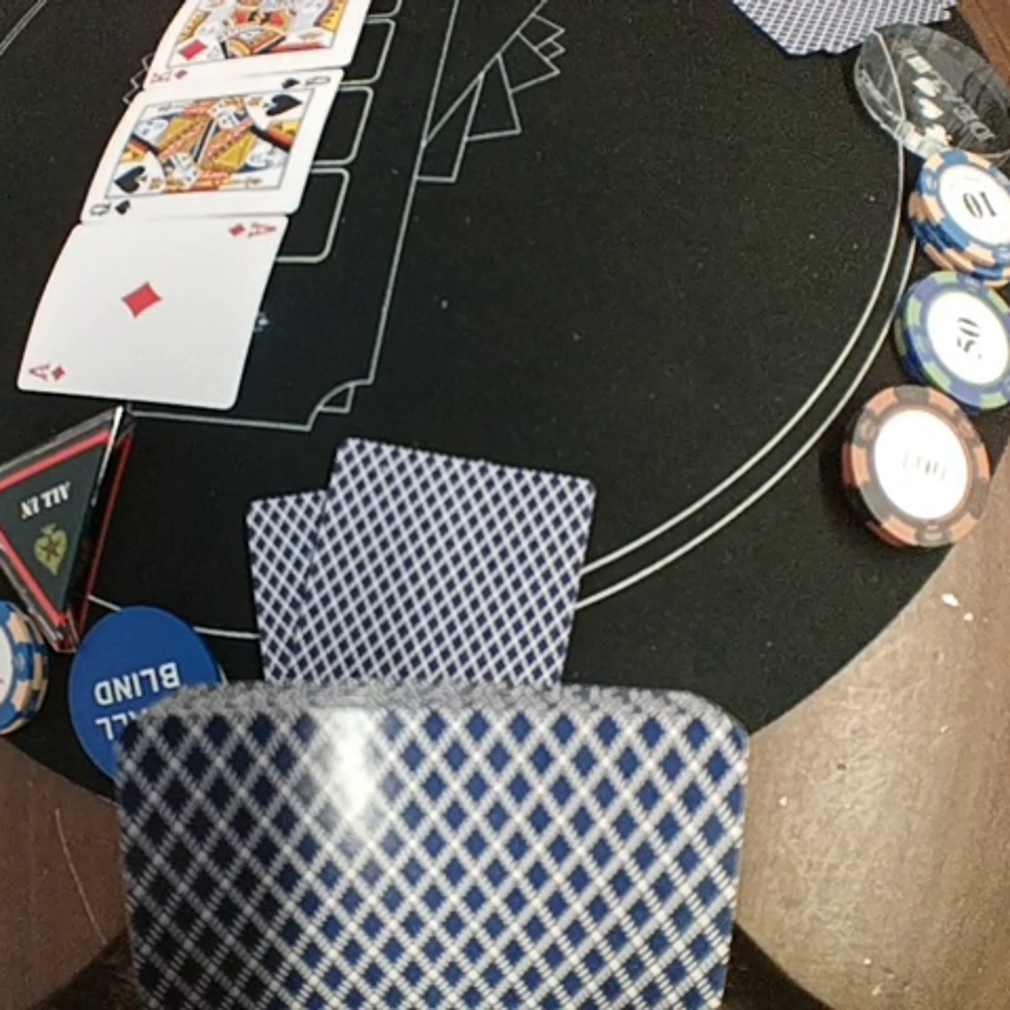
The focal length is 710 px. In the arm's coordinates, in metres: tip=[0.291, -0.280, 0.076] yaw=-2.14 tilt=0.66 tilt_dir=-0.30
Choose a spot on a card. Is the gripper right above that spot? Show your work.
Card: at (150, 304)
Where the gripper would land: (432, 893)
Offset right in the image ≈ -0.099 m
Offset up in the image ≈ 0.138 m
Image right, in the arm's axes = (cos(yaw), sin(yaw)) = (cos(-2.14), sin(-2.14)) = (-0.539, -0.842)
Image up, in the arm's axes = (-sin(yaw), cos(yaw)) = (0.842, -0.539)
Move = offset right × image right + offset up × image up = -0.099 × (-0.539, -0.842) + 0.138 × (0.842, -0.539) = (0.170, 0.009) m
Goal = tip + move = (0.291, -0.280) + (0.170, 0.009) = (0.461, -0.271) m
Length of the move = √(0.170² + 0.009²) = 0.170 m
Lined up (within 0.02 m)? 0.170 ≥ 0.02, so no
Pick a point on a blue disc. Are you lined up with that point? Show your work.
Blue disc: at (142, 653)
Where the gripper would land: (432, 893)
Offset right in the image ≈ -0.089 m
Offset up in the image ≈ 0.036 m
Image right, in the arm's axes = (cos(yaw), sin(yaw)) = (cos(-2.14), sin(-2.14)) = (-0.539, -0.842)
Image up, in the arm's axes = (-sin(yaw), cos(yaw)) = (0.842, -0.539)
Move = offset right × image right + offset up × image up = -0.089 × (-0.539, -0.842) + 0.036 × (0.842, -0.539) = (0.078, 0.056) m
Goal = tip + move = (0.291, -0.280) + (0.078, 0.056) = (0.369, -0.224) m
Length of the move = √(0.078² + 0.056²) = 0.096 m
Lined up (within 0.02 m)? 0.096 ≥ 0.02, so no
